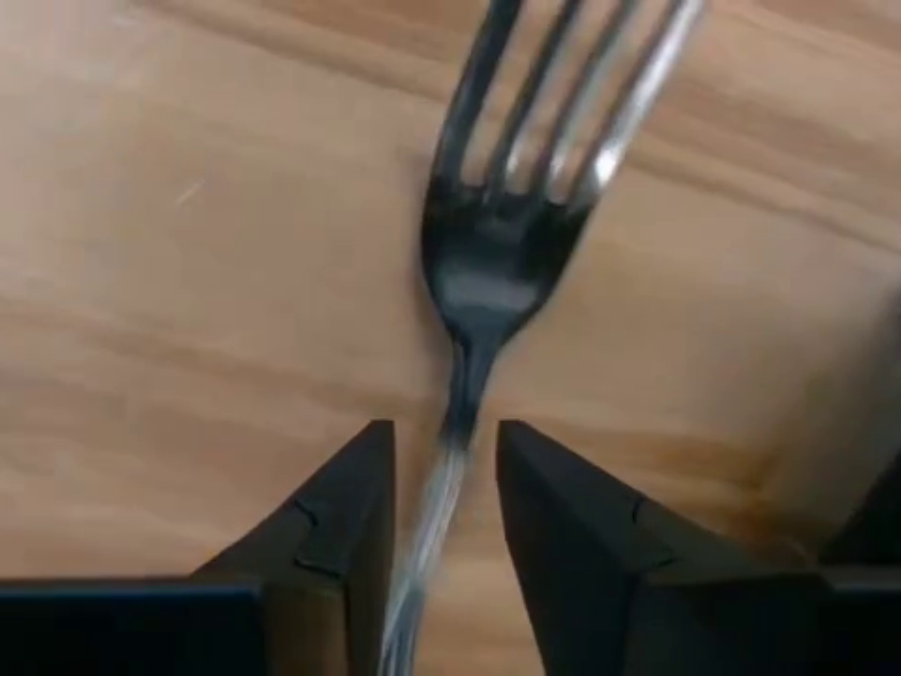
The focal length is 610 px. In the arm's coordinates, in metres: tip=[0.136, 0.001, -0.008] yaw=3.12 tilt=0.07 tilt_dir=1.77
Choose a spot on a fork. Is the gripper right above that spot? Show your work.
Fork: pixel (483, 282)
Where the gripper would land: (447, 425)
Error right in the picture ≈ 0.005 m
Error up in the picture ≈ 0.027 m
Picture right, in the arm's axes = (cos(yaw), sin(yaw)) = (cos(3.12), sin(3.12)) = (-1.000, 0.022)
Picture up, in the arm's axes = (-sin(yaw), cos(yaw)) = (-0.022, -1.000)
Move = error right * picture right + error up * picture up = 0.005 * (-1.000, 0.022) + 0.027 * (-0.022, -1.000) = (-0.006, -0.027) m
Goal = tip + move = (0.136, 0.001) + (-0.006, -0.027) = (0.130, -0.026) m
Length of the move = sqrt((-0.006)^2 + (-0.027)^2) = 0.028 m
Lined up (within 0.02 m)? 0.028 >= 0.02, so no
